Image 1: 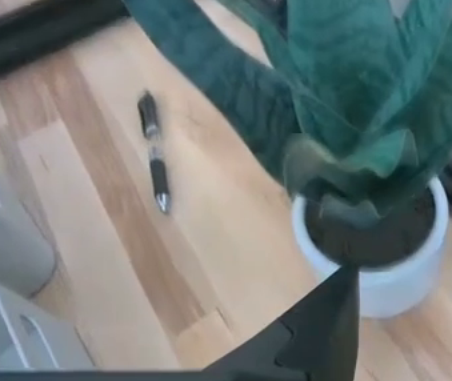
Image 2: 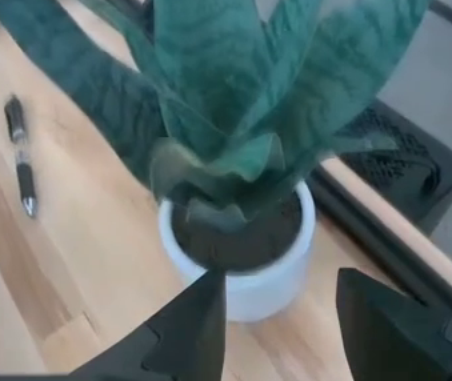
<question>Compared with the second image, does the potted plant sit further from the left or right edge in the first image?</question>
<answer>left</answer>
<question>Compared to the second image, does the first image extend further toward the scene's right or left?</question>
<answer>left</answer>
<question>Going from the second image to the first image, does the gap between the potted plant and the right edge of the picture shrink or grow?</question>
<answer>shrink</answer>
